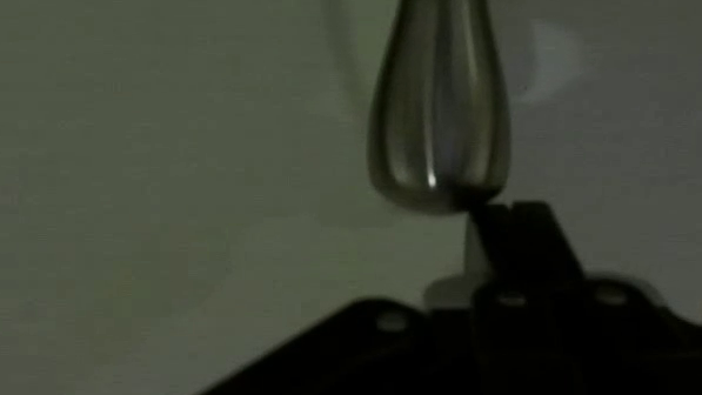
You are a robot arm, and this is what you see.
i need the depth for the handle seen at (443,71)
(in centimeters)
16.3
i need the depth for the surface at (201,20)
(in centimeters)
30.9
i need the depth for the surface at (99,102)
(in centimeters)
31.5
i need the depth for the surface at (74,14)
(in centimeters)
31.5
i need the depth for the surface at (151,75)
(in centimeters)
31.2
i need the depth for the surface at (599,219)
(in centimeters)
29.3
